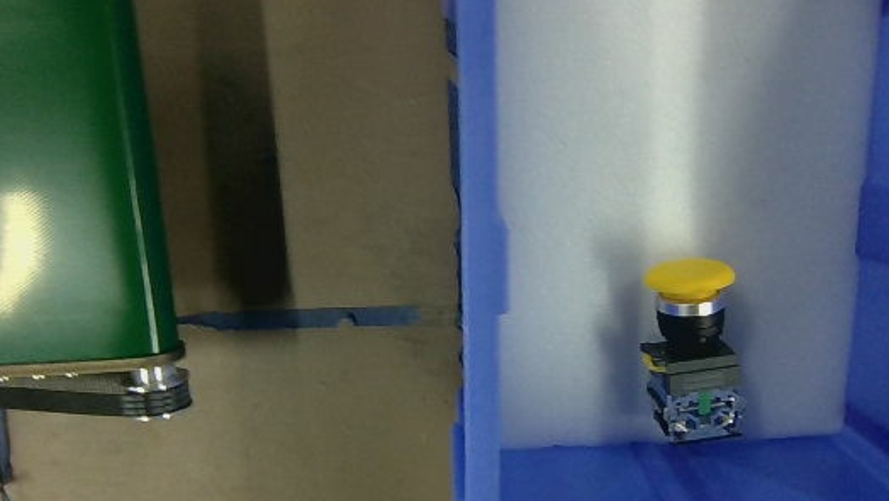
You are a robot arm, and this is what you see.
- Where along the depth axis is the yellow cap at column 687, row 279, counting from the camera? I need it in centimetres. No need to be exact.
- 34 cm
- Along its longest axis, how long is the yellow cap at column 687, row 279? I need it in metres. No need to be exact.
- 0.04 m
